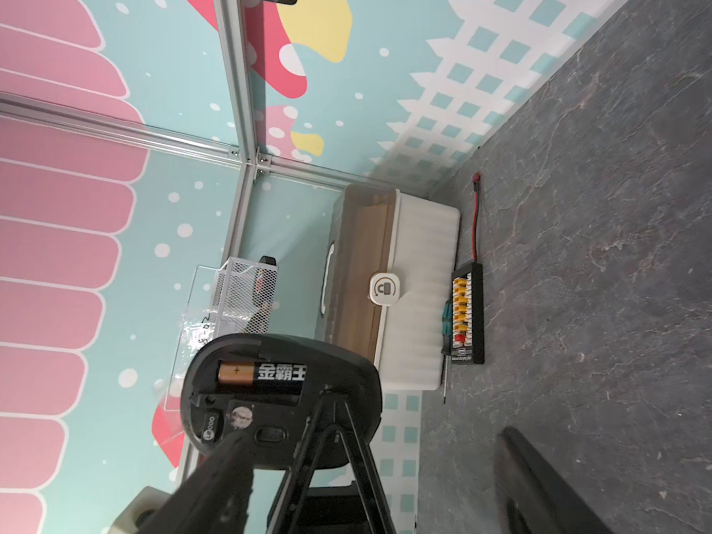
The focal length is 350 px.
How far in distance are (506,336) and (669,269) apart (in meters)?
0.21

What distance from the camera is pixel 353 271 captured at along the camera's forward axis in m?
0.58

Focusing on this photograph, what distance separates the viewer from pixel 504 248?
0.48m

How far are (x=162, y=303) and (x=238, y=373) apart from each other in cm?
62.1

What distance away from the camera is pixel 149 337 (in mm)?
683

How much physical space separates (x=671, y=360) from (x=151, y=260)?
0.80 metres

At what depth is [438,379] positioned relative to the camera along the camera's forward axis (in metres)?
0.60

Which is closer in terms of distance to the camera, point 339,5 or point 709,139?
point 709,139

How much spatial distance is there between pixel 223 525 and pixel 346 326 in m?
0.51

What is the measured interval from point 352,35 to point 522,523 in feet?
1.81

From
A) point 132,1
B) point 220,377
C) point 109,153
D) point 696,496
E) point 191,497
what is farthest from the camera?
point 109,153

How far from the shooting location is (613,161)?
0.33 metres

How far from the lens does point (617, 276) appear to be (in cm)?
30.7

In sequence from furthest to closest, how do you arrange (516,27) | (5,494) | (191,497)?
(5,494) > (516,27) > (191,497)

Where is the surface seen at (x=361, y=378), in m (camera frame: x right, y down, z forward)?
(0.003, 0.053, 0.177)

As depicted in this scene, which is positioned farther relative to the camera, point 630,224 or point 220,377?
point 630,224

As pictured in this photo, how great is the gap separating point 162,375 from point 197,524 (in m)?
0.71

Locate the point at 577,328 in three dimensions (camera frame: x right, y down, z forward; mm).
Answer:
(226, 59, 342)

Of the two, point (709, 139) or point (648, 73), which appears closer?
point (709, 139)

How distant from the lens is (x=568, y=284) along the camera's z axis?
36.3 centimetres

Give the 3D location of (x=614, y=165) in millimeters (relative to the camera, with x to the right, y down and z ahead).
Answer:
(256, -94, 327)

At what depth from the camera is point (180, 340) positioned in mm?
642

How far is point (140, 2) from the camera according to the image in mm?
485
